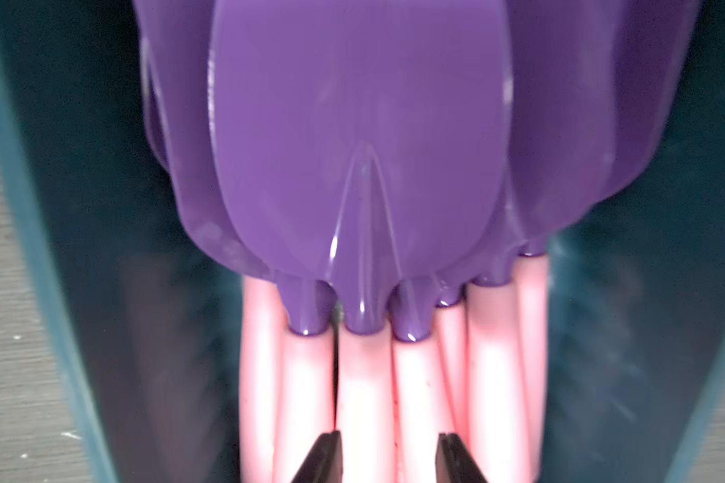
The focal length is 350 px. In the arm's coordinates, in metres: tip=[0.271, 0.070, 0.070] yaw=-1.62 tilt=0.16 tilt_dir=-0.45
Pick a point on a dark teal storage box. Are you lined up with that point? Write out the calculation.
Dark teal storage box: pixel (662, 266)
Where the gripper would land: (393, 390)
Error right in the image ≈ 0.084 m
Error up in the image ≈ 0.041 m
Image right, in the arm's axes = (cos(yaw), sin(yaw)) = (cos(-1.62), sin(-1.62)) = (-0.049, -0.999)
Image up, in the arm's axes = (-sin(yaw), cos(yaw)) = (0.999, -0.049)
Move = error right × image right + error up × image up = 0.084 × (-0.049, -0.999) + 0.041 × (0.999, -0.049) = (0.037, -0.086) m
Goal = tip + move = (0.271, 0.070) + (0.037, -0.086) = (0.308, -0.016) m
Length of the move = √(0.037² + (-0.086)²) = 0.094 m
Lined up (within 0.02 m)? 0.094 ≥ 0.02, so no
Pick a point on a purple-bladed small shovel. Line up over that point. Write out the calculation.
Purple-bladed small shovel: pixel (360, 37)
Where the gripper would land: (393, 390)
Error right in the image ≈ -0.009 m
Error up in the image ≈ 0.094 m
Image right, in the arm's axes = (cos(yaw), sin(yaw)) = (cos(-1.62), sin(-1.62)) = (-0.049, -0.999)
Image up, in the arm's axes = (-sin(yaw), cos(yaw)) = (0.999, -0.049)
Move = error right × image right + error up × image up = -0.009 × (-0.049, -0.999) + 0.094 × (0.999, -0.049) = (0.094, 0.004) m
Goal = tip + move = (0.271, 0.070) + (0.094, 0.004) = (0.365, 0.074) m
Length of the move = √(0.094² + 0.004²) = 0.094 m
Lined up to begin with (within 0.02 m)? 0.094 ≥ 0.02, so no
